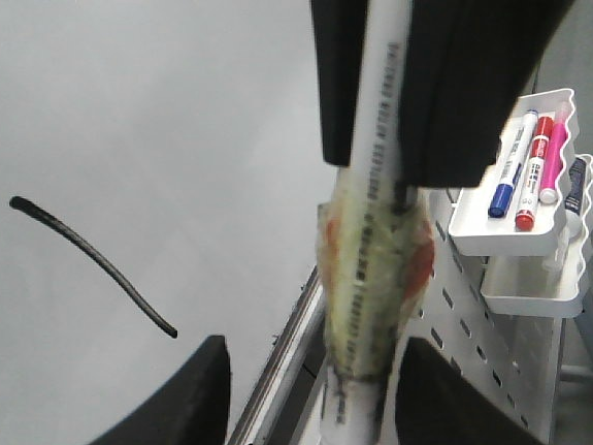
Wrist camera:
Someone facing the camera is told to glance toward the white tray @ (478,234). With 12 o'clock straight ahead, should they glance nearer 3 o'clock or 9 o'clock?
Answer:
9 o'clock
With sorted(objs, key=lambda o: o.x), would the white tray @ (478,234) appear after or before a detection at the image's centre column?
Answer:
After
